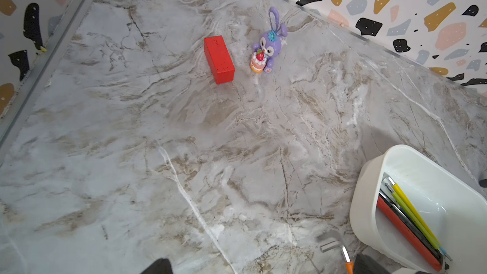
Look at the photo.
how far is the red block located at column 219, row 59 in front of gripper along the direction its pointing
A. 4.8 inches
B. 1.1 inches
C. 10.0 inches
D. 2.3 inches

C.

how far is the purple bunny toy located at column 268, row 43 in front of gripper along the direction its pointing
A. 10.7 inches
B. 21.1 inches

A.

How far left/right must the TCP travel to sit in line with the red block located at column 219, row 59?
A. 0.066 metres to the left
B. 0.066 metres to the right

A.

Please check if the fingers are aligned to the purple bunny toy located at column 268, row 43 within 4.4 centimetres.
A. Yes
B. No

B.

